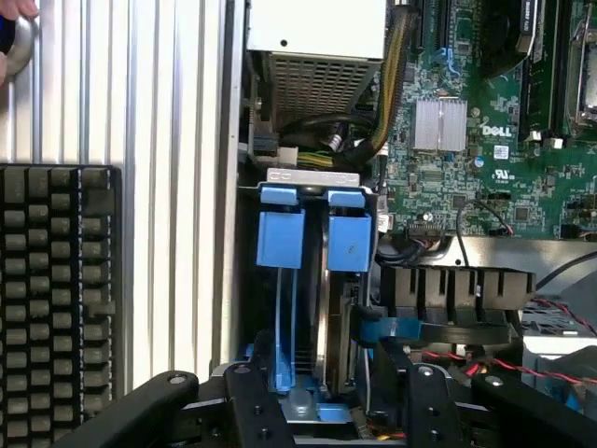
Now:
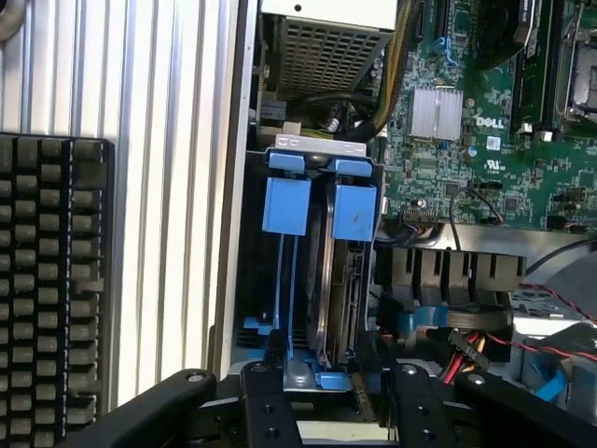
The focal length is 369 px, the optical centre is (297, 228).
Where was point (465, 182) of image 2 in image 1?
[473, 193]
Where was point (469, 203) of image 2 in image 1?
[477, 215]
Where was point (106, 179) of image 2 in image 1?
[114, 205]
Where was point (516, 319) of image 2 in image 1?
[526, 338]
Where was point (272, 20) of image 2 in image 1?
[260, 55]
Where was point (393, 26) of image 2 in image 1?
[381, 54]
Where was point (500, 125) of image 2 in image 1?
[507, 133]
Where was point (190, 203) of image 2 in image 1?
[196, 224]
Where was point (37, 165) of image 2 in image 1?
[48, 195]
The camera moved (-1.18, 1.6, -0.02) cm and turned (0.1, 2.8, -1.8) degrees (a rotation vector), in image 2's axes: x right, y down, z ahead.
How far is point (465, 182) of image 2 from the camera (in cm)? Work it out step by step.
Match in image 1: (473, 193)
Lens distortion: small
With the camera's turn undone = (473, 193) rotated by (-0.1, -2.8, 1.8) degrees = (452, 200)
Disparity in y = 200 - 182 = 18 px
Pixels from centre = 200 - 228 = -28 px
Depth = (focal length * move down - pixels from centre * move ahead) / disparity = (369 * 1.6 - (-28) * (-0.02)) / 18 = (590.4 - 0.56) / 18 = 589.84 / 18 = 32.8 cm
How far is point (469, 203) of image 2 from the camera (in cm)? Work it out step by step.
Match in image 1: (477, 215)
Lens distortion: small
With the camera's turn undone = (477, 215) rotated by (-0.1, -2.8, 1.8) degrees = (455, 221)
Disparity in y = 221 - 203 = 18 px
Pixels from centre = 221 - 228 = -7 px
Depth = (focal length * move down - pixels from centre * move ahead) / disparity = (369 * 1.6 - (-7) * (-0.02)) / 18 = (590.4 - 0.14) / 18 = 590.26 / 18 = 32.8 cm
